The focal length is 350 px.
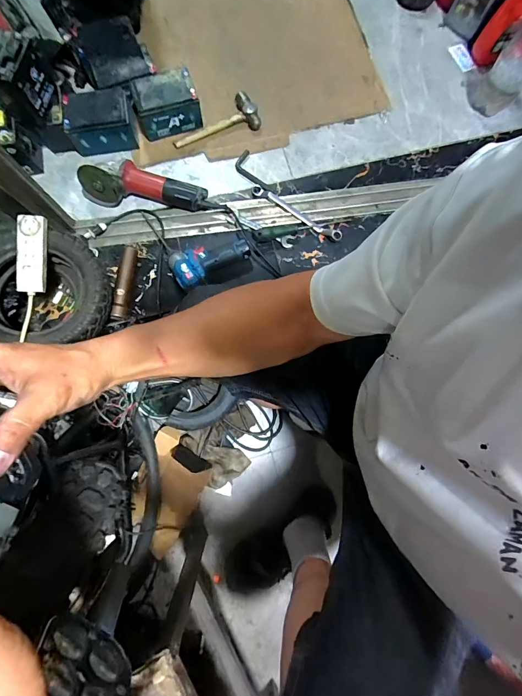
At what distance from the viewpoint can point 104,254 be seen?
0.844 metres

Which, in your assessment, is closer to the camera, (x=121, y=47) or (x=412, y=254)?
(x=412, y=254)

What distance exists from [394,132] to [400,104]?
0.128m

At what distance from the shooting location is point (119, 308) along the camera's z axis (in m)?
0.780

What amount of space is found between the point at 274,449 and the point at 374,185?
0.730m

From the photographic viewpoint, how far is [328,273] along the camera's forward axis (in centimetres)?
35.9

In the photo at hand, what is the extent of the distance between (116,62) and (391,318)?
0.969 m

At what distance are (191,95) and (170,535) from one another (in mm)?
1025

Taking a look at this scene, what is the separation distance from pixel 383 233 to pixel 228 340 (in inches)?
7.43

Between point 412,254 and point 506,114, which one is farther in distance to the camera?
point 506,114

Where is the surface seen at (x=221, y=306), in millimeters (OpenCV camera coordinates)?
(-44, -48, 383)

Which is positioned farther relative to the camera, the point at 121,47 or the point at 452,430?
the point at 121,47

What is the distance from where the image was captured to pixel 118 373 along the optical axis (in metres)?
0.331

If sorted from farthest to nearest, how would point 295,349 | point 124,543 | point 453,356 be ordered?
point 124,543
point 295,349
point 453,356

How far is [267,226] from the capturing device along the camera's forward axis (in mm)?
867

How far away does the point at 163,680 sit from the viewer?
46.1cm

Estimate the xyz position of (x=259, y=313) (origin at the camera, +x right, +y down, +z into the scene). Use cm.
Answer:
(-0.2, -4.0, 38.8)

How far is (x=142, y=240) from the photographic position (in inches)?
33.37

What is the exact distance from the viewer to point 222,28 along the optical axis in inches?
36.93

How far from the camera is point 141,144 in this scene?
900mm

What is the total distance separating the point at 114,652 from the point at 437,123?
123.6 cm

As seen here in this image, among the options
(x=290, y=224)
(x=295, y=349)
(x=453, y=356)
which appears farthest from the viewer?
(x=290, y=224)

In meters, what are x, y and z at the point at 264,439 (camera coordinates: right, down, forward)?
(0.009, 0.220, 0.867)
